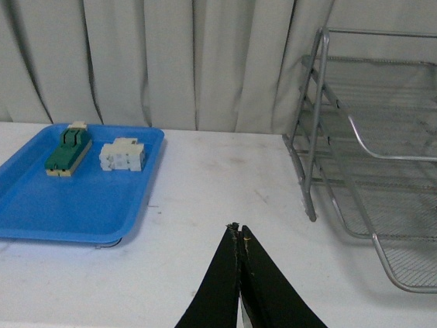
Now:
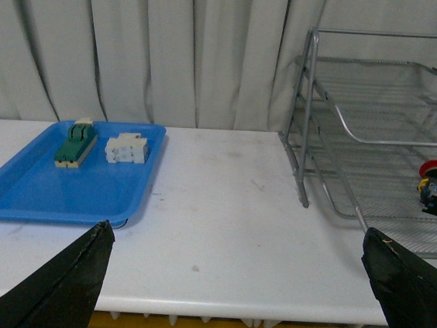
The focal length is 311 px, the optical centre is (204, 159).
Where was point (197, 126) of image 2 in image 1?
[197, 128]
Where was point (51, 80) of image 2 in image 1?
[42, 81]
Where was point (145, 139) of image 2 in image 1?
[142, 145]
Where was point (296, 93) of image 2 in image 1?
[302, 95]
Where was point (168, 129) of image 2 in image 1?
[167, 132]
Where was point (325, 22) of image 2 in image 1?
[333, 20]
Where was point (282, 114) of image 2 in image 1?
[287, 116]
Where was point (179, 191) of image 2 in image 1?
[177, 202]
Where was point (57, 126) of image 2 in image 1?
[50, 130]
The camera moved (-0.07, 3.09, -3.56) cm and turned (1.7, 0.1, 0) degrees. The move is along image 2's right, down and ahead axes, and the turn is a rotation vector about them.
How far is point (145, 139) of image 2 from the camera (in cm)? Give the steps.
Match in image 1: (142, 145)
Lens distortion: small
With the camera's turn undone = (142, 145) rotated by (-1.7, -0.1, 0) degrees = (141, 154)
Shift in y = 154 − 139 = 15 px
Pixels from centre = 154 − 159 = -5 px
Depth = (focal length × move down − pixels from centre × move ahead) ÷ shift = (311 × 3.09 − (-5) × (-3.56)) ÷ 15 = (960.99 − 17.8) ÷ 15 = 943.19 ÷ 15 = 62.9 cm
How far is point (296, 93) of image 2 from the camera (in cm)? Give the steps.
Match in image 1: (302, 95)
Lens distortion: small
With the camera's turn undone = (302, 95) rotated by (-1.7, -0.1, 0) degrees = (301, 105)
Shift in y = 105 − 93 = 12 px
Pixels from centre = 105 − 159 = -54 px
Depth = (focal length × move down − pixels from centre × move ahead) ÷ shift = (311 × 3.09 − (-54) × (-3.56)) ÷ 12 = (960.99 − 192.24) ÷ 12 = 768.75 ÷ 12 = 64.1 cm
